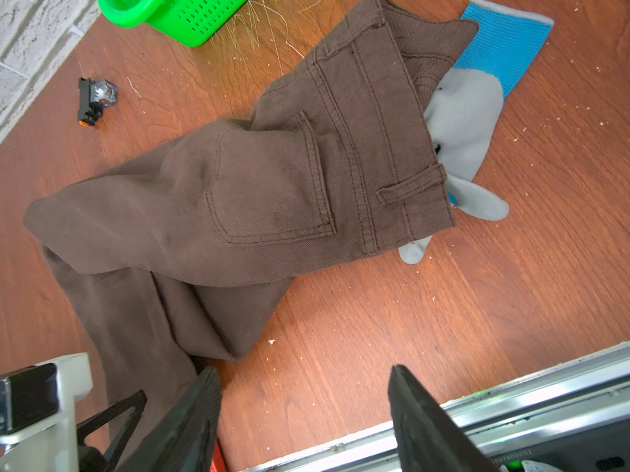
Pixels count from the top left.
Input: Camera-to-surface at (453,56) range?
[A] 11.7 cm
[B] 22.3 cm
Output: B
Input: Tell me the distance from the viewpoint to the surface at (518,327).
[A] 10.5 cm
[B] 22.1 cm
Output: B
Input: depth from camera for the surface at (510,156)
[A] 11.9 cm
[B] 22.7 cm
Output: B
